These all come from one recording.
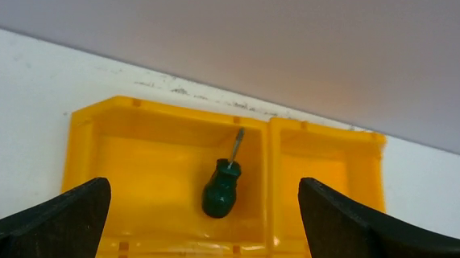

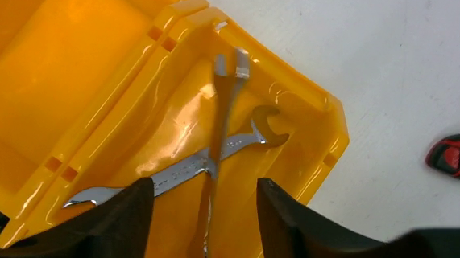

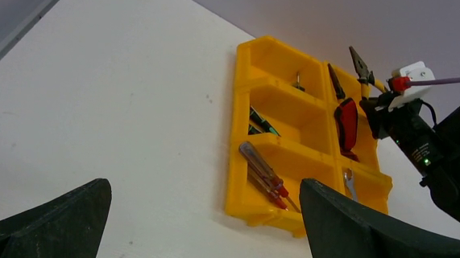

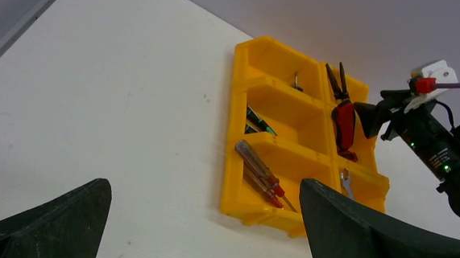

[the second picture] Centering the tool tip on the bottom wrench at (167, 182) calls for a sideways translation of 2 cm to the left.
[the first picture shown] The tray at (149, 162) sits 18 cm from the gripper's fingertips.
